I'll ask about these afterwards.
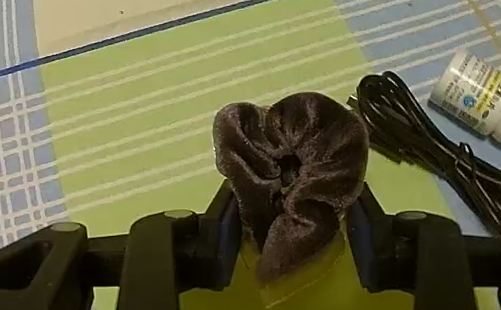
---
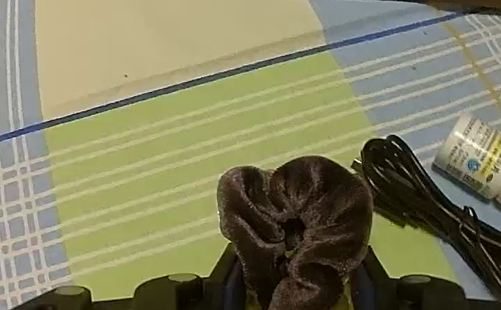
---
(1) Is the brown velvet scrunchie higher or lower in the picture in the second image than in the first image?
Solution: Lower
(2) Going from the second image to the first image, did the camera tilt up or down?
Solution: Down
